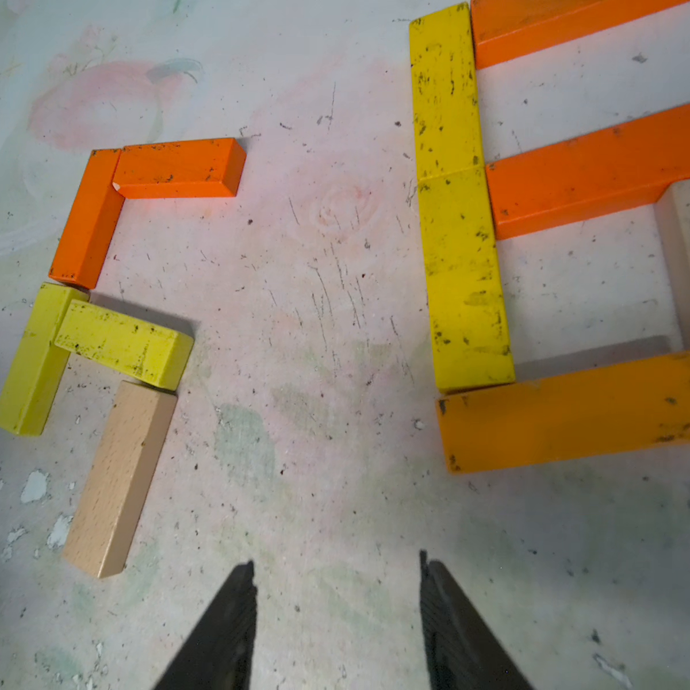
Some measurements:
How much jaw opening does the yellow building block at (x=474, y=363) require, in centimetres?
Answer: 2.9 centimetres
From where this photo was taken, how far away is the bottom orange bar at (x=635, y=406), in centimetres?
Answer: 13.3 centimetres
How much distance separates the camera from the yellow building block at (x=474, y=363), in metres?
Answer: 0.153 metres
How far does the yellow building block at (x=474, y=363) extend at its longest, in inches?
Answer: 3.5 inches
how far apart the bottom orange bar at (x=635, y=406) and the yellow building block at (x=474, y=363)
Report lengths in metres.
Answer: 0.053 metres
